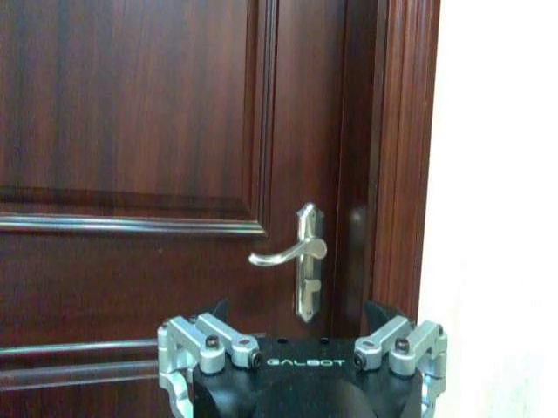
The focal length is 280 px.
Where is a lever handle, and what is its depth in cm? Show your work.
Position in the image: (312, 247)
Endpoints: (248, 258), (326, 246)
Size in pixels = √((326 - 248)² + (258 - 246)²) = 79 px
Real size ≈ 11.2 cm
Depth = focal length × real size / size in pixels = 280 × 11.2 / 79 = 39.7 cm
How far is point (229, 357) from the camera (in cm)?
12.8
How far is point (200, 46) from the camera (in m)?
0.400
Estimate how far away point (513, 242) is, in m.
0.427
